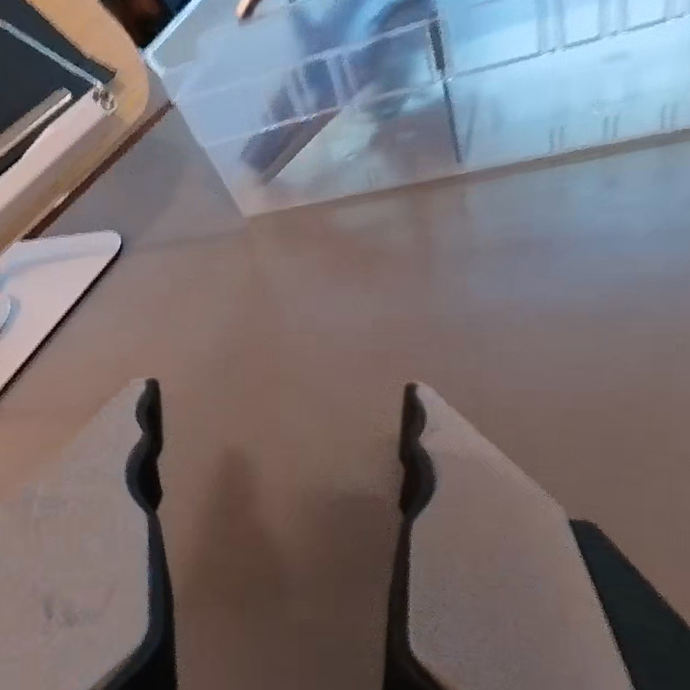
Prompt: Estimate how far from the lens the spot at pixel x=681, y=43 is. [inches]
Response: 11.6 in

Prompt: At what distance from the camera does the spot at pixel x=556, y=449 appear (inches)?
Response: 8.1 in

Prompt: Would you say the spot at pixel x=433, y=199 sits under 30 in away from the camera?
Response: Yes

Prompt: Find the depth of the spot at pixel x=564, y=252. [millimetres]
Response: 280 mm

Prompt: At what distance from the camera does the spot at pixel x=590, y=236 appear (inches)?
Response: 11.2 in

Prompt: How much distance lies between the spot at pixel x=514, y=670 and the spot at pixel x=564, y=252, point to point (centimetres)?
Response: 23.5 cm

